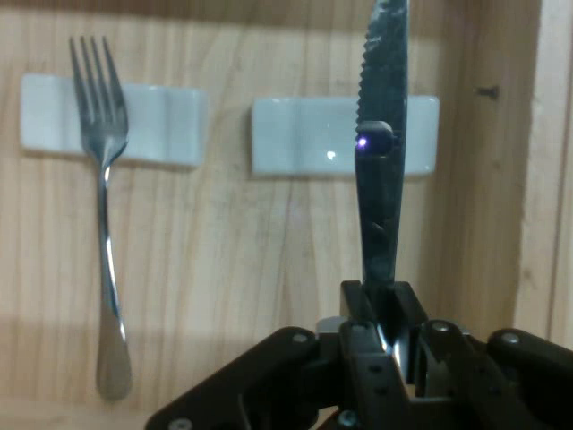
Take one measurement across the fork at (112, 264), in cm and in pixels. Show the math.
Real span ≈ 22.0 cm
Edges: (95, 39), (123, 396)
Span in pixels = √((123 − 95)² + (396 − 39)²) = 358 px
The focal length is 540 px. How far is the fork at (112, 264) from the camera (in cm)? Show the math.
Depth = focal length × real span ÷ span in pixels = 540 × 22.0 ÷ 358 = 33.2 cm
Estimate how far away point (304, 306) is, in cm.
33.1
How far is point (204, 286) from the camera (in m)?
0.334
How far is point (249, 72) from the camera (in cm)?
33.2
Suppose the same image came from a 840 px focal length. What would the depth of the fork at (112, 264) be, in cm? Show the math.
Depth = focal length × real span ÷ span in pixels = 840 × 22.0 ÷ 358 = 51.6 cm
